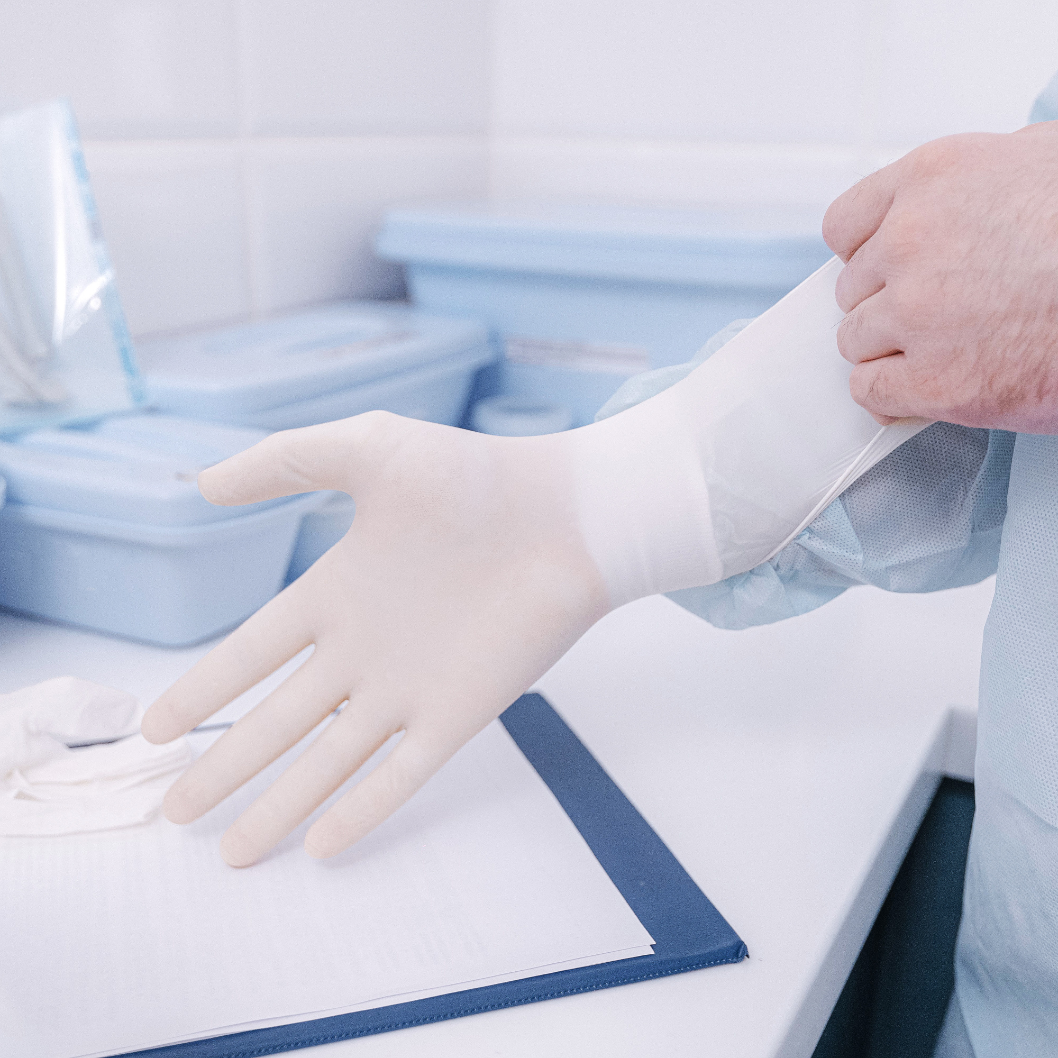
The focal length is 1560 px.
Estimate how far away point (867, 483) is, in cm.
64.2
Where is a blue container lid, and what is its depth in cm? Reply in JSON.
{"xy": [612, 240], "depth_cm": 96.7}
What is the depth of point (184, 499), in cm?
71.0
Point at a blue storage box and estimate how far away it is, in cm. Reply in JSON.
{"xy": [598, 282], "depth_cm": 100.3}
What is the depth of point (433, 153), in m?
1.172
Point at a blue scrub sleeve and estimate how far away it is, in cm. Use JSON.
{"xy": [868, 519], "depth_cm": 64.7}
